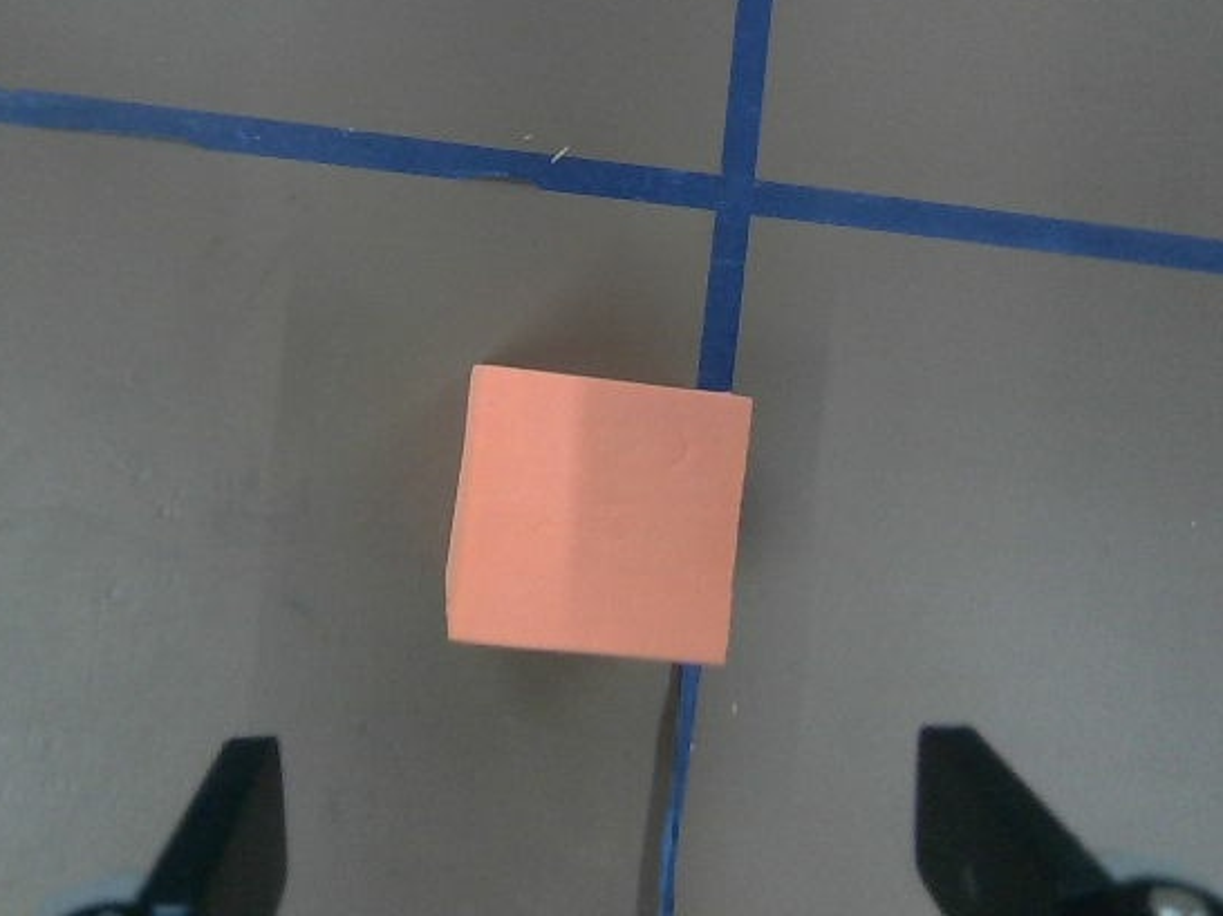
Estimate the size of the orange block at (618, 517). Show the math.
Real span ≈ 6.1 cm
Edges: (458, 501), (734, 530)
Apparent span = sqrt((734 - 458)^2 + (530 - 501)^2) = 278 px
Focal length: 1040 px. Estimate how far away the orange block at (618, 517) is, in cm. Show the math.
Distance = focal length * real span / apparent span = 1040 * 6.1 / 278 = 22.8 cm
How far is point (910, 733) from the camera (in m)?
0.29
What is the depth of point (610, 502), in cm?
22.7
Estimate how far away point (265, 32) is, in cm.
27.6
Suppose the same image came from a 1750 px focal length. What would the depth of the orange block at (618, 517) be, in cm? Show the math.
Distance = focal length * real span / apparent span = 1750 * 6.1 / 278 = 38.4 cm
